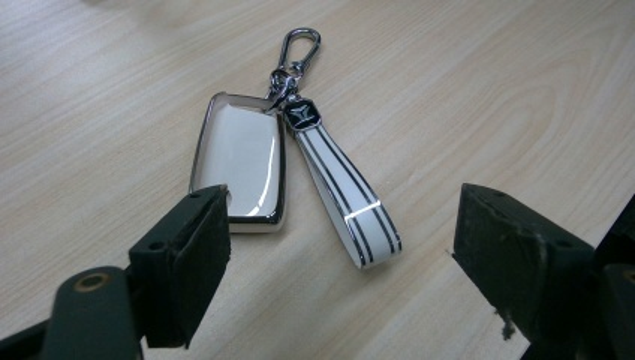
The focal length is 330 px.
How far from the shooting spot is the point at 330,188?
0.450ft

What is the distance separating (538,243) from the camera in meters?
0.065

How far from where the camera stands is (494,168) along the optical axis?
163 mm

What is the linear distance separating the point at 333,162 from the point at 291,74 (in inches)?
2.60

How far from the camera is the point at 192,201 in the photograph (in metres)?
0.088

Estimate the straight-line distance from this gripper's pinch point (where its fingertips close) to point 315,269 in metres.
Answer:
0.041

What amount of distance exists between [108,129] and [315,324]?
140mm

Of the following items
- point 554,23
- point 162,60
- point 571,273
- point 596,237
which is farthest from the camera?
point 554,23

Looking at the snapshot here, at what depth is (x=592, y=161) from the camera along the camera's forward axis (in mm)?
167

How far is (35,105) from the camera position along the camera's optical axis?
170mm

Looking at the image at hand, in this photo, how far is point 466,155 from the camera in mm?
166

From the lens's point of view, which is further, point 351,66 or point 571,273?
point 351,66

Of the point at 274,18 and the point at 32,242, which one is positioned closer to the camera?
the point at 32,242

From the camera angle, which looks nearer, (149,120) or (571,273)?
(571,273)

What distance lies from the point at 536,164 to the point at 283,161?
0.129 metres

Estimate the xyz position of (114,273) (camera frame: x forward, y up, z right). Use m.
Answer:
(0.066, -0.019, -0.042)

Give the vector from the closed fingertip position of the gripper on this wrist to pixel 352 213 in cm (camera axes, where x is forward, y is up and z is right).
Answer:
(1.5, -0.6, 0.4)

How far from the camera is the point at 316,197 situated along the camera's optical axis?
0.153m

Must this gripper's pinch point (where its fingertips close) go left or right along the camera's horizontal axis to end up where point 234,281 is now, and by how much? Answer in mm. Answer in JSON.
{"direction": "left", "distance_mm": 44}

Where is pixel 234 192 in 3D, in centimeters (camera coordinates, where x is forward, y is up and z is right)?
(14.0, -0.5, -3.6)

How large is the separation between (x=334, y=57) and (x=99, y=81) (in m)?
0.133

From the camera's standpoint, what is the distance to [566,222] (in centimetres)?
15.1

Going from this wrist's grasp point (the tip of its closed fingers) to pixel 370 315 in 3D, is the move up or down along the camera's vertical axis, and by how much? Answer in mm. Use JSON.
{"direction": "down", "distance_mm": 47}

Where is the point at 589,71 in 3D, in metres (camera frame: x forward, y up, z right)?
(0.195, 0.066, 0.165)

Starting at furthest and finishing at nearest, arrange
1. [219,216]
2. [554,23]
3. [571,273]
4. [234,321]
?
[554,23]
[234,321]
[219,216]
[571,273]

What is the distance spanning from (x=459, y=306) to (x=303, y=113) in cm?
11.2

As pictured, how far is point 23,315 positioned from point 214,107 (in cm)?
11.4
